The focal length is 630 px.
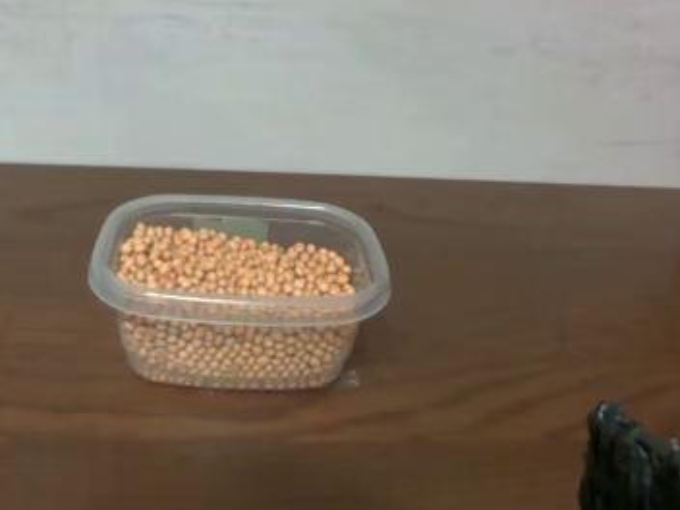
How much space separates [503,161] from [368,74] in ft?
0.569

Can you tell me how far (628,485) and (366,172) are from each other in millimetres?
569

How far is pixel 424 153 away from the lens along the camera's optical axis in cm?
64.4

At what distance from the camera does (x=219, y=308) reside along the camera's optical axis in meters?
0.297

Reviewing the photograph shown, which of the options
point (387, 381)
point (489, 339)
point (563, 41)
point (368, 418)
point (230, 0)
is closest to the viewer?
point (368, 418)

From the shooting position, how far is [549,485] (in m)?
0.327

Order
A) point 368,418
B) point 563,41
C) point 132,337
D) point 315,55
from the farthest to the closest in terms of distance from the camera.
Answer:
point 563,41 > point 315,55 > point 368,418 > point 132,337

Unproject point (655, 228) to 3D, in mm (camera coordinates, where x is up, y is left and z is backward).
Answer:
(24, -290, -624)

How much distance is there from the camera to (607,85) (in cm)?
64.8

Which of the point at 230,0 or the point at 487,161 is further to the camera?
the point at 487,161

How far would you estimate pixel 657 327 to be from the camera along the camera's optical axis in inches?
18.65

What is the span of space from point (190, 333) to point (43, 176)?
32.8cm

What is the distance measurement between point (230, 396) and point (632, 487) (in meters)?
0.283

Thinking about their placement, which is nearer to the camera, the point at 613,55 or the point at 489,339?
the point at 489,339

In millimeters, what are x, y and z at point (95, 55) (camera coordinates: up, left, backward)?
(178, 217, -533)

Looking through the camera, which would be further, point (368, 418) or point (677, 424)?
point (677, 424)

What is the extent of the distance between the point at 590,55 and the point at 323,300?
1.480 feet

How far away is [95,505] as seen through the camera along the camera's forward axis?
269 millimetres

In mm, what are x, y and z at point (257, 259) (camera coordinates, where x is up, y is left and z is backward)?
(-3, 49, -367)

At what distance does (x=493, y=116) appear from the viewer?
0.640 m

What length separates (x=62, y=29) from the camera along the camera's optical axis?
518mm

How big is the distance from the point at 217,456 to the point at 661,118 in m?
0.584

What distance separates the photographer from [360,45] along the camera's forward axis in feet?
1.897
